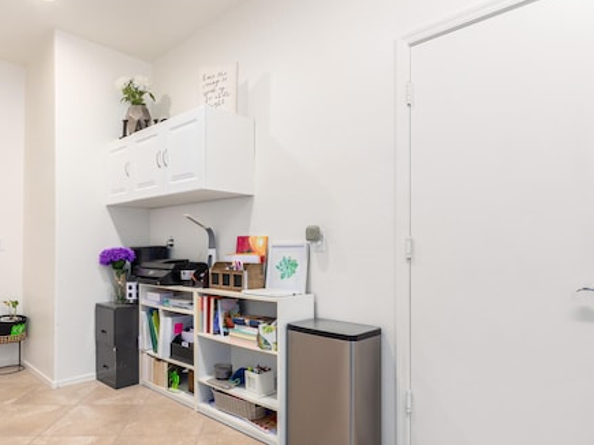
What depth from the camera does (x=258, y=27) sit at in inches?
115

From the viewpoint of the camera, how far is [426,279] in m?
2.05

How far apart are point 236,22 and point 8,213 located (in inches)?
105

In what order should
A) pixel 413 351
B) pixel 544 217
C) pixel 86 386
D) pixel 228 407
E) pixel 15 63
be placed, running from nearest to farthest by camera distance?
pixel 544 217
pixel 413 351
pixel 228 407
pixel 86 386
pixel 15 63

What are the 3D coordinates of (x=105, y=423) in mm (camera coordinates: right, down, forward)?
(-1189, 1253, 2440)

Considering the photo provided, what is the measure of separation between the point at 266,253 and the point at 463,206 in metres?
1.24

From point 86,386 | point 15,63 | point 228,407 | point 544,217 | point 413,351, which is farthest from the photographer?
point 15,63

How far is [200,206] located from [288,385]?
1649 millimetres

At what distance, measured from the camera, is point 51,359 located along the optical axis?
10.3ft

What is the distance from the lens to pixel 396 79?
2202 mm

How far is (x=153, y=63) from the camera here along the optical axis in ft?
12.8

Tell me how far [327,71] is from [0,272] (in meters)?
3.35

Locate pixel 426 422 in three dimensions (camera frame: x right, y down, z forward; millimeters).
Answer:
(614, 959, 2016)

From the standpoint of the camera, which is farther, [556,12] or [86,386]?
[86,386]

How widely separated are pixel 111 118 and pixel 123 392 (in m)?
2.30

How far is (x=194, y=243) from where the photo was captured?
3312 millimetres

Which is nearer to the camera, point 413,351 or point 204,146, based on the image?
point 413,351

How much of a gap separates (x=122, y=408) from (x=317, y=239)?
1769 mm

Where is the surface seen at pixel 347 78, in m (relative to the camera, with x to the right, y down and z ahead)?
(0.27, -0.79, 2.40)

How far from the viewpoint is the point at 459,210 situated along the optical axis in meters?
1.98

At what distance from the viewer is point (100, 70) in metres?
3.52

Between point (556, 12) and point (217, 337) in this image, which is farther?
point (217, 337)

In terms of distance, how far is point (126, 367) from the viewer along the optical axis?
3131mm
